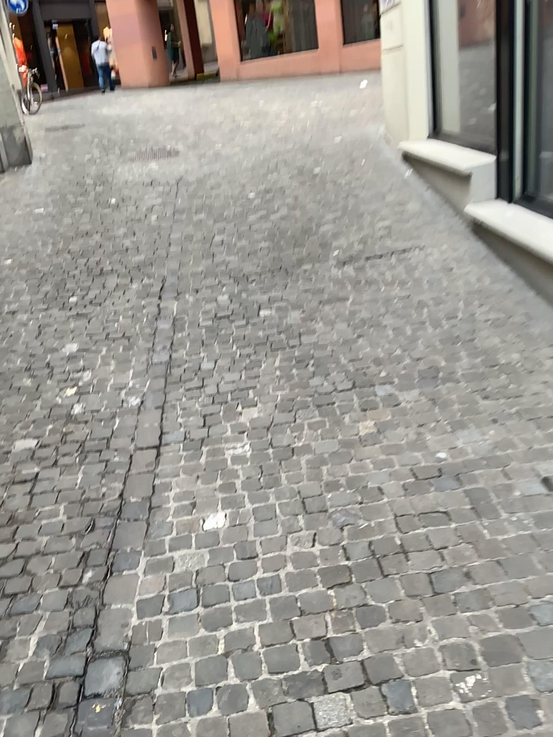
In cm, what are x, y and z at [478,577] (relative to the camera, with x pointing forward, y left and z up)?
(219, -63, -65)

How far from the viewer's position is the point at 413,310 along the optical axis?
4183mm

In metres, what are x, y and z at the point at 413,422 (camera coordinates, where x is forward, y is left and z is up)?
(3.10, -0.60, -0.24)

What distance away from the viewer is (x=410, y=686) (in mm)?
1854

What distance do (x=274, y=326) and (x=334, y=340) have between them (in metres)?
0.44

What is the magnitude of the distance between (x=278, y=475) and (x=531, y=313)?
176 centimetres

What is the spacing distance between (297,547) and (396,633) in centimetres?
50

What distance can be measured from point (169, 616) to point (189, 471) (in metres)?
0.83

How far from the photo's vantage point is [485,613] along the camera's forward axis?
2.06 metres

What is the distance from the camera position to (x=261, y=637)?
2.09m

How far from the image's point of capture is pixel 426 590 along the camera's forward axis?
2184mm

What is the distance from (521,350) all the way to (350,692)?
7.03ft

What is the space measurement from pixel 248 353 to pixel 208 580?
6.01 ft

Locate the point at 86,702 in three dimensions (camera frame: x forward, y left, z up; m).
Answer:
(1.95, 0.53, -0.94)

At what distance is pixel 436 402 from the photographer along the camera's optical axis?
323 cm

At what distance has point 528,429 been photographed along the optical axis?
289 cm

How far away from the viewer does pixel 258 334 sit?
4.23m

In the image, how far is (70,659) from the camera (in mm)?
2118

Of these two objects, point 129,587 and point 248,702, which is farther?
point 129,587
